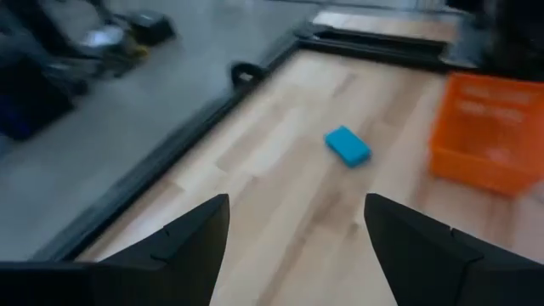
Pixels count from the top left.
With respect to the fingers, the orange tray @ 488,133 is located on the right.
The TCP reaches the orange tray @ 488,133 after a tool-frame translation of 278 mm to the right, 41 mm down and 261 mm forward.
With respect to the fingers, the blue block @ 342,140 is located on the right.
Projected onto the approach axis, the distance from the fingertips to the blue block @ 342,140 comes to 277 mm.
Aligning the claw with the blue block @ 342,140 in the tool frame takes 85 mm to the right and 57 mm down.
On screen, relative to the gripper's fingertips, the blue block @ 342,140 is higher.
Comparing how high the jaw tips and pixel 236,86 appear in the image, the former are lower.
